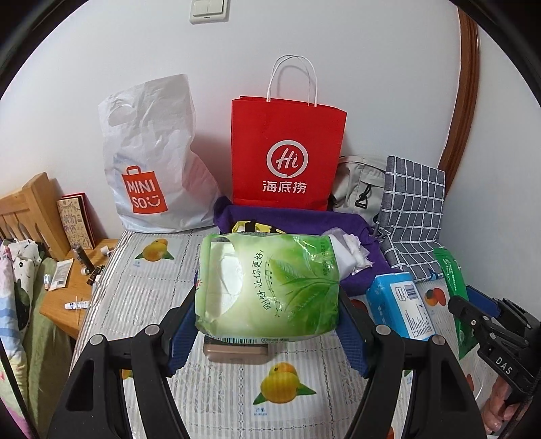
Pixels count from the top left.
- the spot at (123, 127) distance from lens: 24.3 centimetres.
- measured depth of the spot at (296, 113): 34.2 centimetres.
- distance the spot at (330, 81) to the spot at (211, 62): 28.9 centimetres.
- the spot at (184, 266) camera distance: 37.5 centimetres.
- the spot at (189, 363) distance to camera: 24.5 centimetres.
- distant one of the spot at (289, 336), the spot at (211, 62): The spot at (211, 62).
